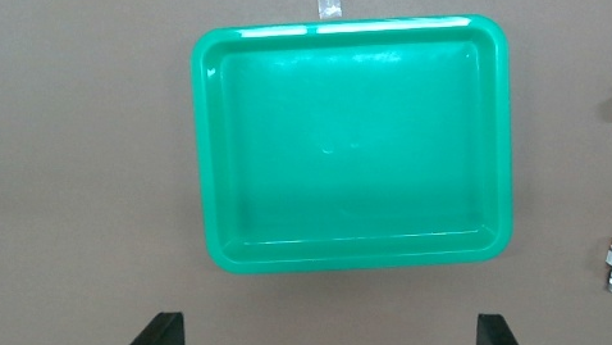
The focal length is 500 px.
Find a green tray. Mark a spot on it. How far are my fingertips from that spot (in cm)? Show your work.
Where the fingertips would meet: at (332, 325), depth ≈ 16.4 cm
Green tray: at (355, 137), depth ≈ 55.1 cm
Ahead = object depth - fingertip depth = 55.1 - 16.4 = 38.7 cm
Right of the fingertips ≈ 0.1 cm
Down from the fingertips ≈ -6.2 cm
Distance = √(ahead² + right² + down²) = √(38.7² + 0.1² + (-6.2)²) = 39.2 cm
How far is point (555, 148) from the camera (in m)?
0.557
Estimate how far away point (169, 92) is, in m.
0.545
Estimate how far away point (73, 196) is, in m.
0.556
